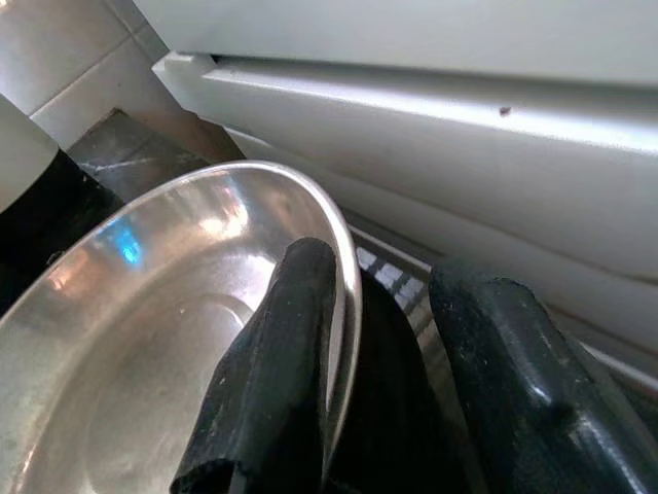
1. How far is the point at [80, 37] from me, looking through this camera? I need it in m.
0.451m.
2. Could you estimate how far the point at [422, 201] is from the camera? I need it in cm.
That's 21.6cm.
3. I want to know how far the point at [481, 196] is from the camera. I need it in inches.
About 6.9in.
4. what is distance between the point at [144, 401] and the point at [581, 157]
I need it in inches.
Close to 7.3in.
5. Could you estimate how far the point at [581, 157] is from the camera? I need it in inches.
Around 4.8in.
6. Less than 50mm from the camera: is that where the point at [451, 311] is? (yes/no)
no
